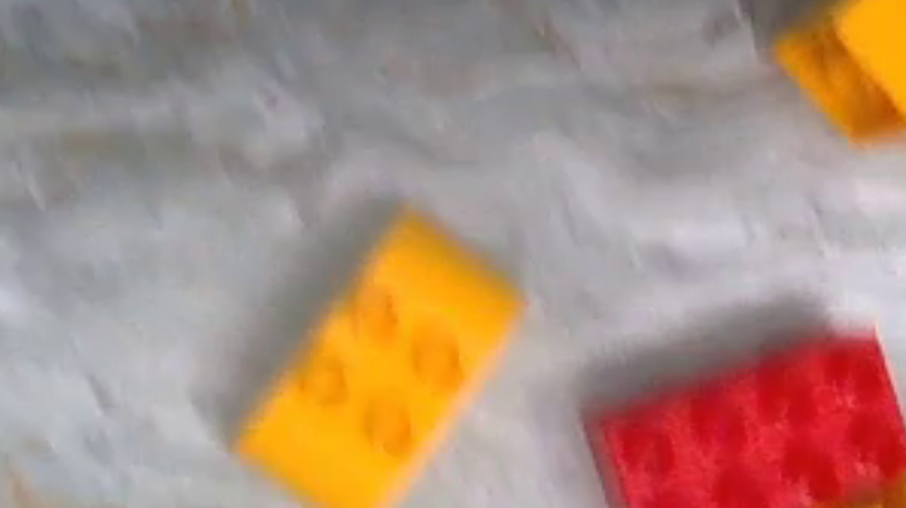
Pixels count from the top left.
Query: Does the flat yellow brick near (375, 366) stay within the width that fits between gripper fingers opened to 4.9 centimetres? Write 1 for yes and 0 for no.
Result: 1
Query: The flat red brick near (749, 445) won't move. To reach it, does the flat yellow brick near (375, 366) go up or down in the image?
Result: down
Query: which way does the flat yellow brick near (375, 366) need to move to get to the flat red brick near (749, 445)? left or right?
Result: right
